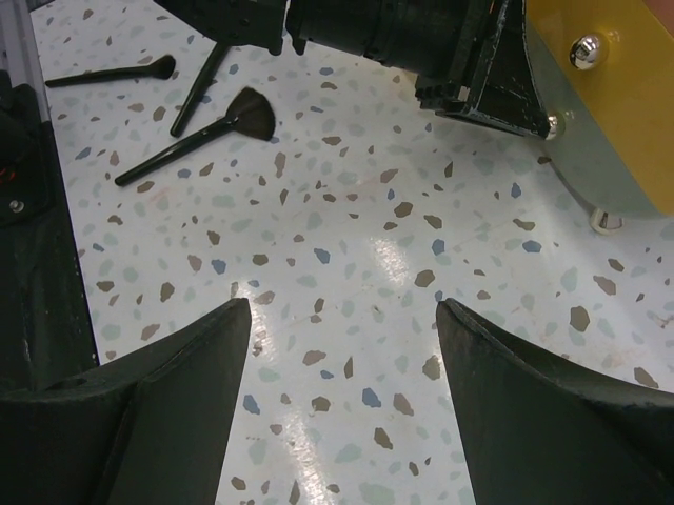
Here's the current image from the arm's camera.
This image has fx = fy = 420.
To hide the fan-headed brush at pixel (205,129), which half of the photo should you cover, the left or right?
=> left
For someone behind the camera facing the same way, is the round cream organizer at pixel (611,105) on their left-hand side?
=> no
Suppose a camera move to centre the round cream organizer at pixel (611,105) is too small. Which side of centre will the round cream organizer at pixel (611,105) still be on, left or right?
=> right
